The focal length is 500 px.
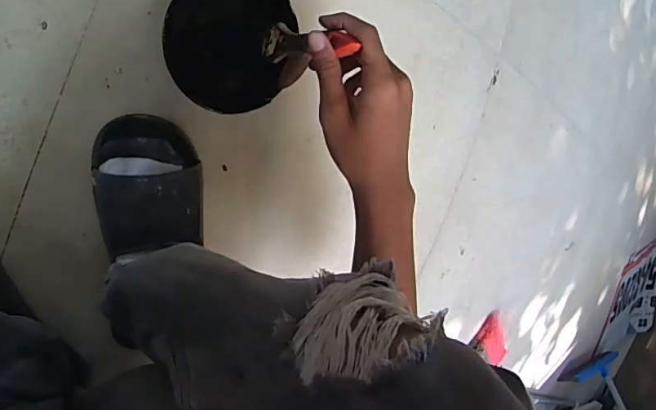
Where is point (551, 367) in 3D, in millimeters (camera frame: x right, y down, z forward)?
(721, 502, 1382)

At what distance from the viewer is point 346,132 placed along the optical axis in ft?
1.210

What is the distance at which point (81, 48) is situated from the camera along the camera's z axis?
1.400ft

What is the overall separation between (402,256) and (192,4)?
0.972 feet

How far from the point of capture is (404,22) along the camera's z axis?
642mm

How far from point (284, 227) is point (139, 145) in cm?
23.3

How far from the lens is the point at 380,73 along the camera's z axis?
348mm

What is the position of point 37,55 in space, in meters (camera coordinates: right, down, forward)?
(-0.272, -0.140, 0.403)

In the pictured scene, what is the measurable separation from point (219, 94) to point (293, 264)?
10.38 inches

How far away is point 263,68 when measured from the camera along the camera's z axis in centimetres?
48.7

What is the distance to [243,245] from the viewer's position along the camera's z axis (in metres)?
0.609

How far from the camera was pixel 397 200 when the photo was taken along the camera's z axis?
39.6cm

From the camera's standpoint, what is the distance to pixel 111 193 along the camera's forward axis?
44.8 centimetres

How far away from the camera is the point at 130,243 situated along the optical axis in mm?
463

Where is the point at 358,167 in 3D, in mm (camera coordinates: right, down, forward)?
(23, -27, 382)
